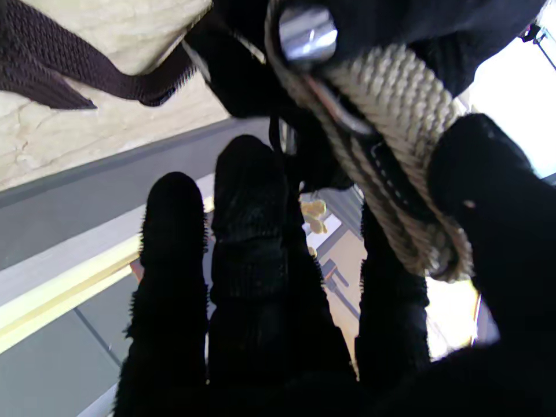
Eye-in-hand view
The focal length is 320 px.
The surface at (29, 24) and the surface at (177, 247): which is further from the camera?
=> the surface at (29, 24)
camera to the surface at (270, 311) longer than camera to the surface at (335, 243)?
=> no
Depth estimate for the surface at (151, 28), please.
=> ~28.7 cm
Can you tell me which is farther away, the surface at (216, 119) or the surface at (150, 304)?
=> the surface at (216, 119)
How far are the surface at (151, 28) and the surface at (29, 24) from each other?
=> ~9.8 cm
